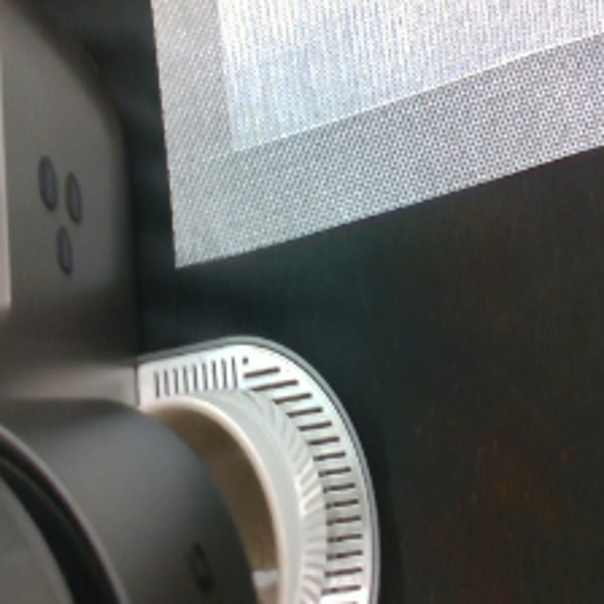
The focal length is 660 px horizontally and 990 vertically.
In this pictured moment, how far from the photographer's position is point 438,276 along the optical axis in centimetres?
37.3

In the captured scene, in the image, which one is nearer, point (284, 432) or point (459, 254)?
point (284, 432)

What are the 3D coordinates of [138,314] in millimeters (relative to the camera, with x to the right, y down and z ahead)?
(-102, 5, 391)

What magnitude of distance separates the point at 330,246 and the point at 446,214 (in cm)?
6.7

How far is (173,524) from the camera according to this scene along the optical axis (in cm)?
14.6

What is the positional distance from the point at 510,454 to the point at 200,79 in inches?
9.16

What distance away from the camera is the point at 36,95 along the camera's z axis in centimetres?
30.2

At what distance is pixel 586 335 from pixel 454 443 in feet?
0.261

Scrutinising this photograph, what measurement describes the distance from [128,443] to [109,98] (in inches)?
10.96

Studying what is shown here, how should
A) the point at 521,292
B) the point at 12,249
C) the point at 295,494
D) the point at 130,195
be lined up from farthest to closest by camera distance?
the point at 130,195
the point at 521,292
the point at 295,494
the point at 12,249

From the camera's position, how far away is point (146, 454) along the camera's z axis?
156 millimetres

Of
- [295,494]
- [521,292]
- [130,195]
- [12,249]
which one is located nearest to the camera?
[12,249]

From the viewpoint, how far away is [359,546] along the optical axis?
1.136 ft

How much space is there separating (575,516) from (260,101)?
0.771ft

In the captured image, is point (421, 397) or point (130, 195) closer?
point (421, 397)

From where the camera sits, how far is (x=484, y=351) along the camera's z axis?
365 millimetres

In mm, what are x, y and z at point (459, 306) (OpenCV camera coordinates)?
(82, 1, 369)

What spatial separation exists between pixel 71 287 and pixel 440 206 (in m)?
0.199

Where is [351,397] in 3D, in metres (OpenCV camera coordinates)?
(0.023, 0.036, 0.375)

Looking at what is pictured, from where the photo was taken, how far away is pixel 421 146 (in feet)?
1.247

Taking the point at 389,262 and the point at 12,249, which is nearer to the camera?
the point at 12,249

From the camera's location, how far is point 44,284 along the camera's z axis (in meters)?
0.292

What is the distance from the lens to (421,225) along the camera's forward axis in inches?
14.82
